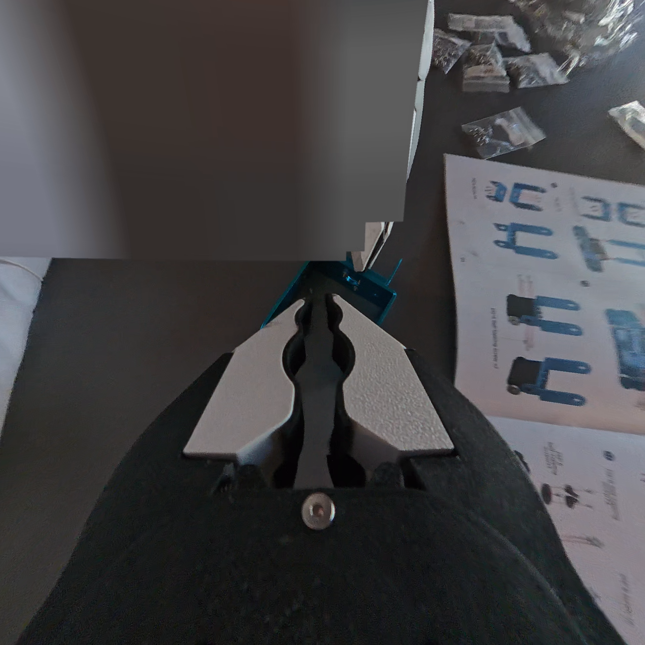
Input: Straight-line distance, the point at (17, 312) to the point at (80, 401) (centimetres)? No need to be exact. Answer in JSON.
Output: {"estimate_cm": 6}
Input: If I drew a straight line from the point at (21, 328) to the point at (477, 497), how long would it be (centimetres)? No need to be exact. Answer in JSON.
Output: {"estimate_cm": 23}
Input: Guess how far the point at (17, 312) is from the lens. Answer in centimetres. No need to be exact. Answer in JSON.
Output: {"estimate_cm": 15}
